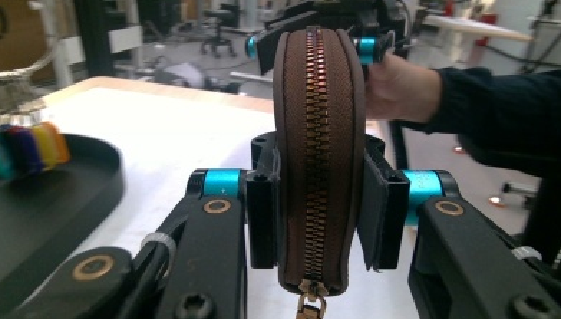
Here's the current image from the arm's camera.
Input: Compared to pixel [366, 312], how much farther from the lens is pixel [86, 190]?
[A] 5 centimetres
[B] 2 centimetres
[C] 3 centimetres
[D] 8 centimetres
Output: D
Input: Compared to pixel [396, 246], how much farther from the lens is pixel [12, 98]?
[A] 32 centimetres
[B] 12 centimetres
[C] 20 centimetres
Output: C
Input: Compared to pixel [497, 127], how much farther from the lens is pixel [83, 111]?
[A] 22 centimetres
[B] 16 centimetres
Output: B
Input: Need depth of pixel [501, 178] from the camera.
[A] 88 centimetres
[B] 179 centimetres
[C] 362 centimetres
[D] 43 centimetres
Output: B
